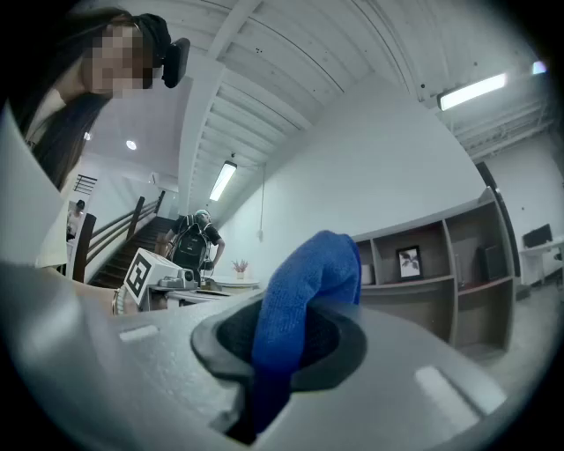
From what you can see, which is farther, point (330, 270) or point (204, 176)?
point (204, 176)

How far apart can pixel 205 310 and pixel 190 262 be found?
1296mm

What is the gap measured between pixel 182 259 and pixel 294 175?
1.419 metres

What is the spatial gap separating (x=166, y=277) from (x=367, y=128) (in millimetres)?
1352

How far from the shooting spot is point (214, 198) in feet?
8.329

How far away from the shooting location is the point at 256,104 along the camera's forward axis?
1.288m

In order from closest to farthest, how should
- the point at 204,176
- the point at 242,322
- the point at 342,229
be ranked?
the point at 242,322, the point at 342,229, the point at 204,176

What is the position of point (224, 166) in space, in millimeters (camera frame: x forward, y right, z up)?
(1771, -864, 851)

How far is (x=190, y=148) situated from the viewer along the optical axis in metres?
1.528

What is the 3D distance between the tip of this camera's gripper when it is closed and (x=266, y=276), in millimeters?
1411

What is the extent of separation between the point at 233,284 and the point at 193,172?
94.42 inches

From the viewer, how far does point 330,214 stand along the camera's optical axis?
956 millimetres

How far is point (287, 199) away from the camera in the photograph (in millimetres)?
1428

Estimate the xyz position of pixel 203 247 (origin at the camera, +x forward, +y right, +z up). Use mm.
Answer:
(1114, -742, -220)

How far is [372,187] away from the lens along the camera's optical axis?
729 mm

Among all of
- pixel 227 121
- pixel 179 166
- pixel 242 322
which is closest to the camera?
pixel 242 322

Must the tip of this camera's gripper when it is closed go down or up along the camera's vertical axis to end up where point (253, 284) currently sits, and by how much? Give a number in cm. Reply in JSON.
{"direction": "down", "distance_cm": 49.1}

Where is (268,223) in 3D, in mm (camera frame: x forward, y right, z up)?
(1639, -179, 13)

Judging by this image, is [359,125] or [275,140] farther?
[275,140]

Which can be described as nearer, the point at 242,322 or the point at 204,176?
the point at 242,322

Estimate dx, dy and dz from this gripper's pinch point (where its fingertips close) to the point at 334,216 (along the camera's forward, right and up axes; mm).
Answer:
(818, 384, 112)

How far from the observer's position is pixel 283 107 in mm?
1188

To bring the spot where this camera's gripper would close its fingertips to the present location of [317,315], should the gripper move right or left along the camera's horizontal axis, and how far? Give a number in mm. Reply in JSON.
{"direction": "right", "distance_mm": 29}

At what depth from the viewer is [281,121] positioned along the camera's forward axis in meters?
1.540

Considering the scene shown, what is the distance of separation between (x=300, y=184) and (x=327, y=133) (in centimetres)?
60.9

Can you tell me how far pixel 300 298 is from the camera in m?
0.075

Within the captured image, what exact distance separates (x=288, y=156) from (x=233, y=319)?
183.9 cm
